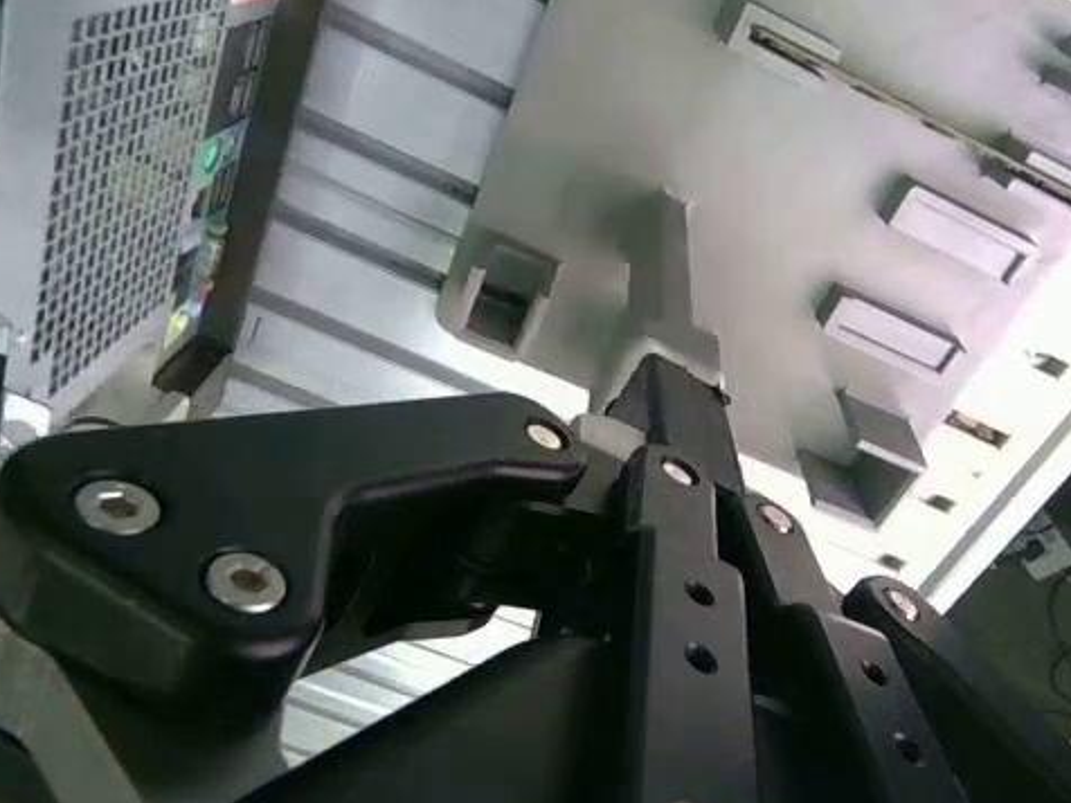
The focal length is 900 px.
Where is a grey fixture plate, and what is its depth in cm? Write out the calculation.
Pixel: (635, 102)
Endpoints: (530, 61), (1048, 275)
Span in pixels = √((1048 - 530)² + (275 - 61)²) = 560 px
Real span ≈ 21.4 cm
Depth = focal length · real span / span in pixels = 900 · 21.4 / 560 = 34.4 cm
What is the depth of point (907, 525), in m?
0.424
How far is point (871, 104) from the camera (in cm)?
31.8
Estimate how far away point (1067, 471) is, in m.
0.404
